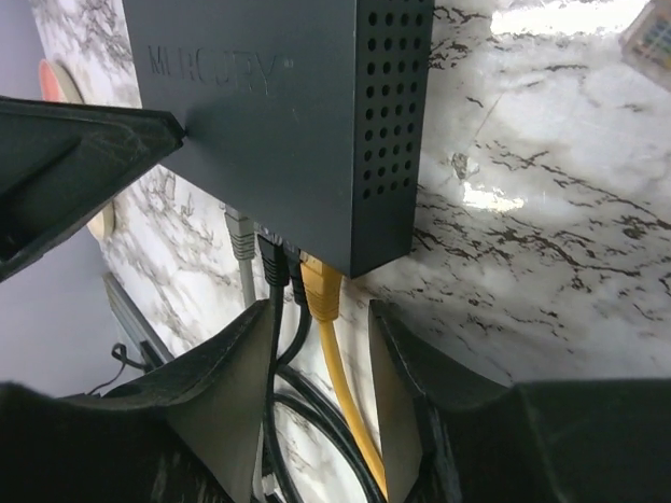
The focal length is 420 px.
(1) Does the camera see the point at (124, 327) at a greater distance than the point at (488, 46)?
a: No b: Yes
Solution: b
(2) camera to the point at (409, 324) distance pls
a: 0.022m b: 0.076m c: 0.041m d: 0.141m
Solution: d
(3) How far is the point at (46, 18) from the point at (488, 46)?
a: 0.533m b: 0.282m
Solution: a
(4) How much is the distance from the point at (435, 388) to the point at (124, 327)?
a: 0.695m b: 1.003m
Solution: a
